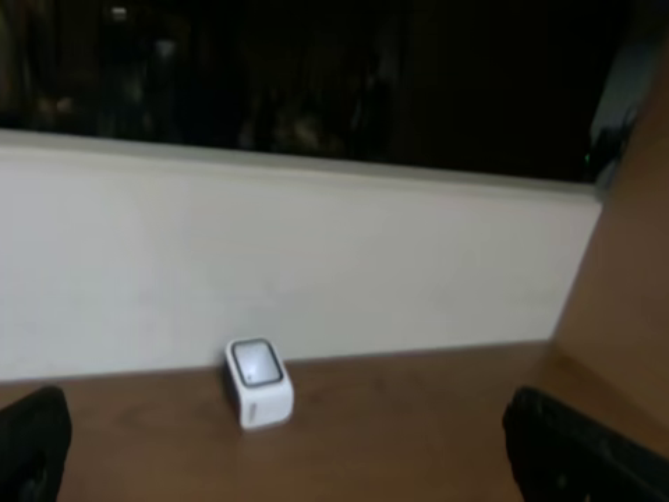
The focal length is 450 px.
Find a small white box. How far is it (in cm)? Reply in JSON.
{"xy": [262, 385], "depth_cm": 69.2}
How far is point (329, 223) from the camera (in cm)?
76.0
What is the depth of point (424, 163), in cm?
83.6
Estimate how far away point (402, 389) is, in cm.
83.9
